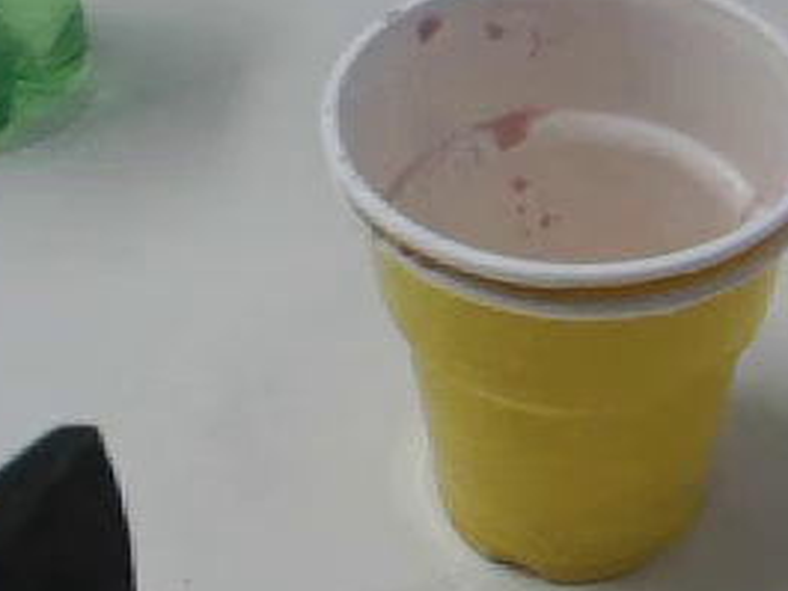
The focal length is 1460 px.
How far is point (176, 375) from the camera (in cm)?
27.5
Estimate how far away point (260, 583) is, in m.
0.243
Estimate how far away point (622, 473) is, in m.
0.221
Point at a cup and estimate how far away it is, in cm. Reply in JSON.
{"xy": [578, 152], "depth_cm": 24.6}
